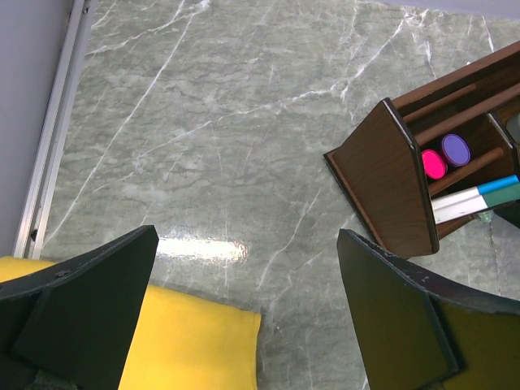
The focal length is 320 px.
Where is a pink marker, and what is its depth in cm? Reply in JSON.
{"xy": [434, 163], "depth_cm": 26.2}
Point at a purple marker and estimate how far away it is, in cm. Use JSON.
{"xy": [455, 148], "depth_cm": 24.2}
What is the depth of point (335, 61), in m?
0.414
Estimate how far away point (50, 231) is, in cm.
32.8
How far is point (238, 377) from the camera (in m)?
0.282
